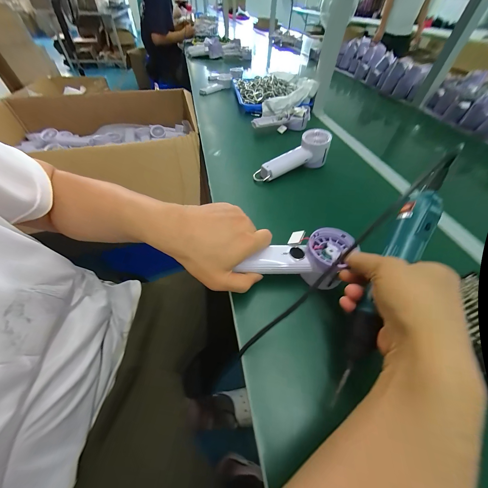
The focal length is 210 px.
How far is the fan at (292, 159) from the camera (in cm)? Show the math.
Edge pixels: (256, 181), (324, 129)
Real size parallel to the image plane ≈ 19.1 cm
Size in the image = √((324 - 256)² + (181 - 129)²) = 86 px
Distance = focal length · real size / size in the image = 210 · 19.1 / 86 = 46.6 cm
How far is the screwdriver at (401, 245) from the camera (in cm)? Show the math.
Edge pixels: (441, 158), (338, 398)
Real size parallel to the image plane ≈ 26.7 cm
Size in the image = √((441 - 338)² + (398 - 158)²) = 261 px
Distance = focal length · real size / size in the image = 210 · 26.7 / 261 = 21.5 cm
